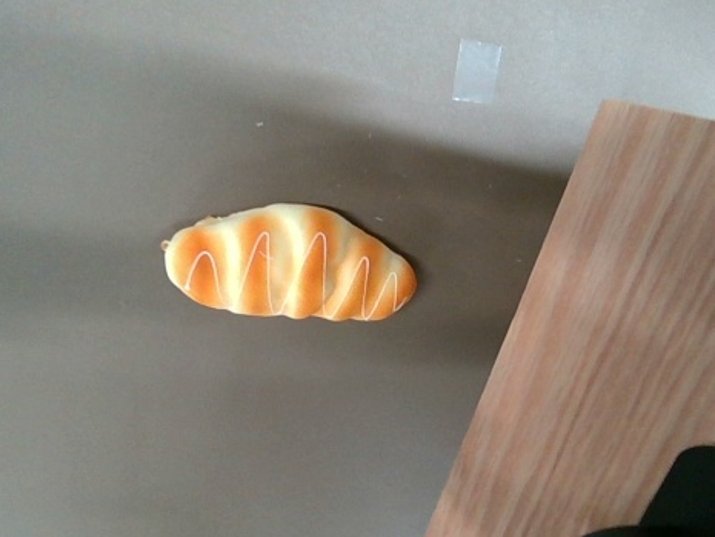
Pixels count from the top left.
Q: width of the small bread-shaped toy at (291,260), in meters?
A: About 0.057 m.
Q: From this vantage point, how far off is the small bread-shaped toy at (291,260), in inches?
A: About 11.8 in.
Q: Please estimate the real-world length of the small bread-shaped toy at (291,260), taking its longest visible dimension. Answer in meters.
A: About 0.132 m.
